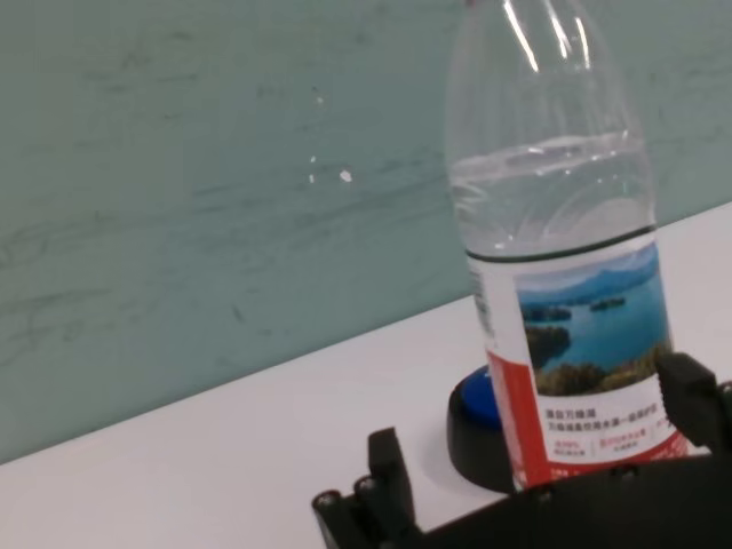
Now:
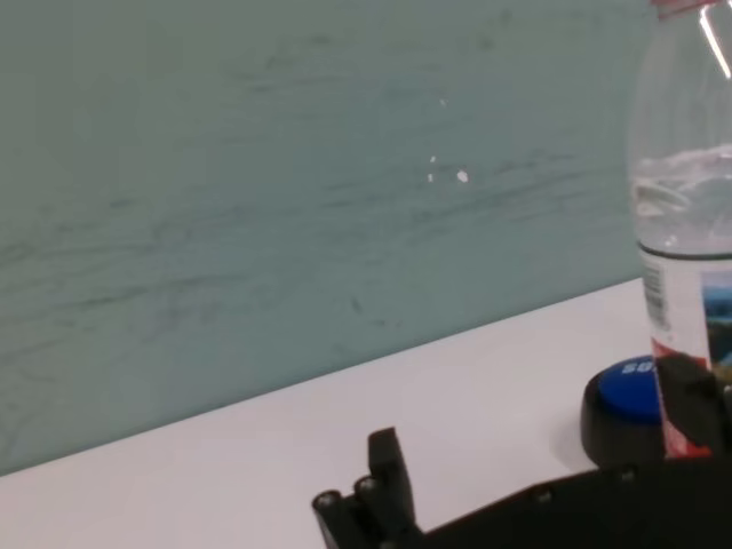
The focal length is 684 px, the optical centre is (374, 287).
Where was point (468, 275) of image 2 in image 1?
[356, 279]
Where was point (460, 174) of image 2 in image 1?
[343, 174]
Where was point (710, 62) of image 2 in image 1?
[515, 52]
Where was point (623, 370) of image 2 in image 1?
[484, 377]
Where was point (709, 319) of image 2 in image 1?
[527, 324]
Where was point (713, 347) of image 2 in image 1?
[532, 353]
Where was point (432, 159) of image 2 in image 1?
[313, 159]
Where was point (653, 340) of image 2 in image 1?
[486, 347]
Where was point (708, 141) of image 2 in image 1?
[515, 136]
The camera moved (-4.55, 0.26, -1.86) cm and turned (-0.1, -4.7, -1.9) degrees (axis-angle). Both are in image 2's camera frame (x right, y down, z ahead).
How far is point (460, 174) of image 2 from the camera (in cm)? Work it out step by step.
Same point in image 1: (343, 174)
Lens distortion: small
Without the rotation = (343, 174) rotated by (0.1, 4.7, 1.9) degrees = (403, 173)
Disparity in x = 403 − 460 = -57 px
Pixels from centre = 403 − 374 = 29 px
Depth = (focal length × move right − pixels from centre × move ahead) ÷ disparity = (684 × (-4.55) − 29 × (-1.86)) ÷ (-57) = (-3112.2 − (-53.94)) ÷ (-57) = -3058.26 ÷ (-57) = 53.7 cm
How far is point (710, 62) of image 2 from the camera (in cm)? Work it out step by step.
Same point in image 1: (515, 52)
Lens distortion: small
Without the rotation = (515, 52) rotated by (0.1, 4.7, 1.9) degrees = (583, 52)
Disparity in x = 583 − 710 = -127 px
Pixels from centre = 583 − 374 = 209 px
Depth = (focal length × move right − pixels from centre × move ahead) ÷ disparity = (684 × (-4.55) − 209 × (-1.86)) ÷ (-127) = (-3112.2 − (-388.74)) ÷ (-127) = -2723.46 ÷ (-127) = 21.4 cm
